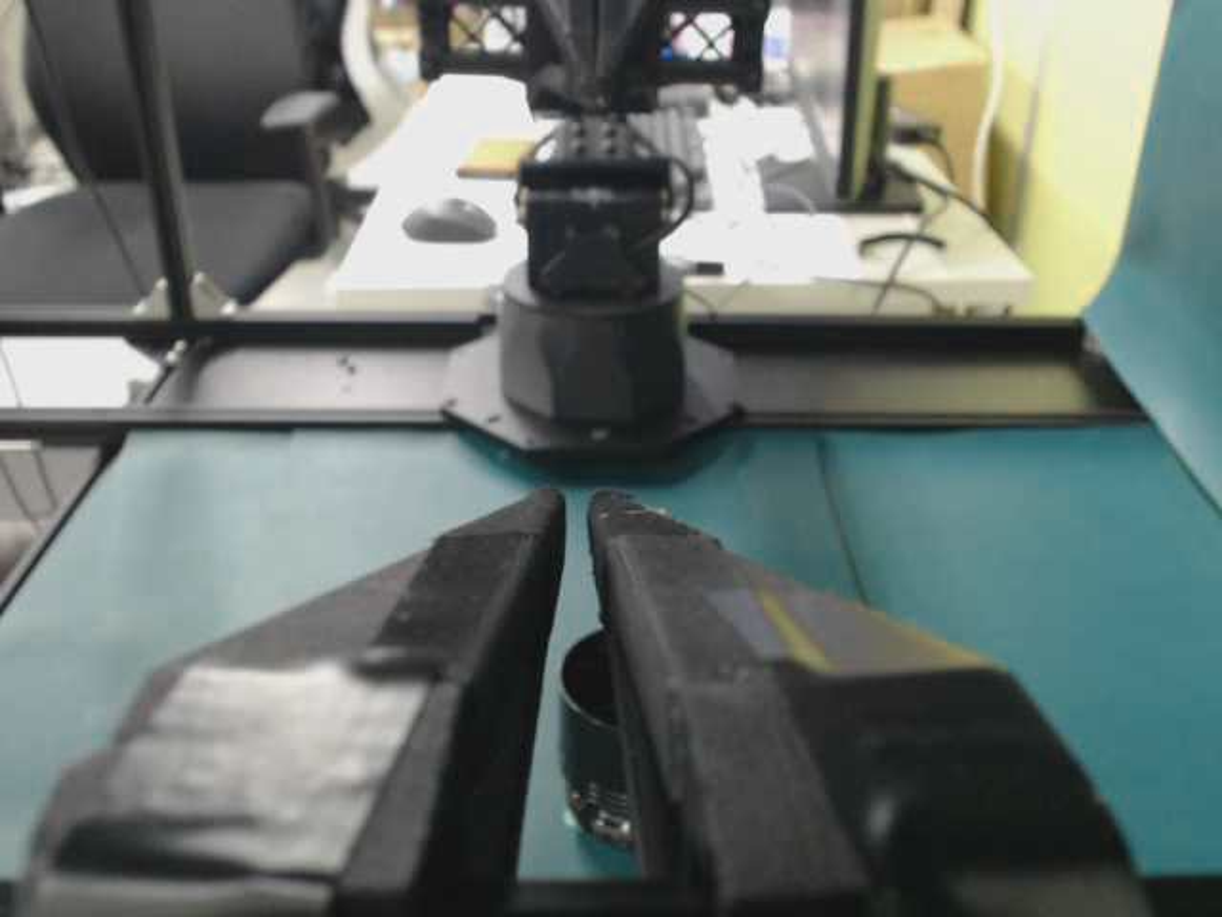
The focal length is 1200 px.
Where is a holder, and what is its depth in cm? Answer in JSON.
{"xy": [602, 755], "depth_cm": 45.7}
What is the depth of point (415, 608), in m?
0.079
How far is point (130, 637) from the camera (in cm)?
60.6
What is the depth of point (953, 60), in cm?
195.1
